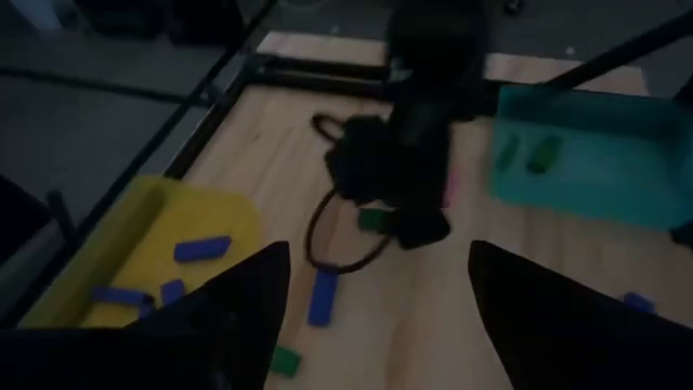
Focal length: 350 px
- depth of point (525,31) (feet): 7
- dist point (70,42) to point (525,31) (feet): 10
- distance camera to point (70,42) (feet): 8
- point (580,140) to point (78,47) straight line (feet): 10
- how much farther point (108,167) is than point (279,99) (feet): 4
